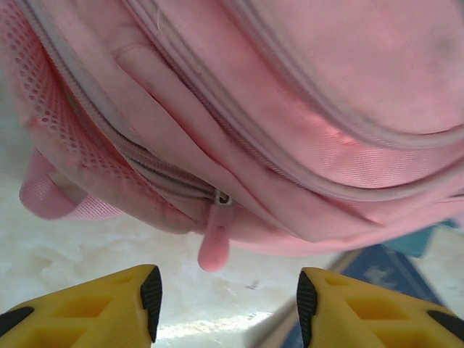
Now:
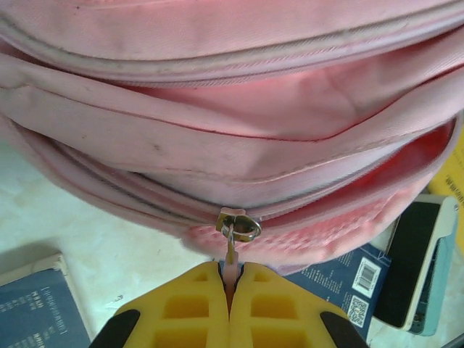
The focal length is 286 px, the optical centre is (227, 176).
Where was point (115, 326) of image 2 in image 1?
on the gripper
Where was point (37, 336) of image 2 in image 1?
out of view
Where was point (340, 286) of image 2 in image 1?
out of view
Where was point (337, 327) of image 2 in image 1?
on the gripper
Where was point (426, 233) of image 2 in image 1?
out of view
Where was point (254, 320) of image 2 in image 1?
on the gripper
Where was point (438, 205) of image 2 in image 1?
out of view
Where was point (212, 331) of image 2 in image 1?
on the gripper
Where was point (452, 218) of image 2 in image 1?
out of view
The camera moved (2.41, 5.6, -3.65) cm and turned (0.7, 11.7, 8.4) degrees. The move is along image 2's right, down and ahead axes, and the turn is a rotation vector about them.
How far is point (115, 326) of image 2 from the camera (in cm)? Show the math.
Match in image 1: it moves with the camera, so can't triangulate
Depth ≈ 5.8 cm
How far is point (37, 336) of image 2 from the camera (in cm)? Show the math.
Match in image 1: out of view, so can't triangulate
Depth ≈ 16.8 cm
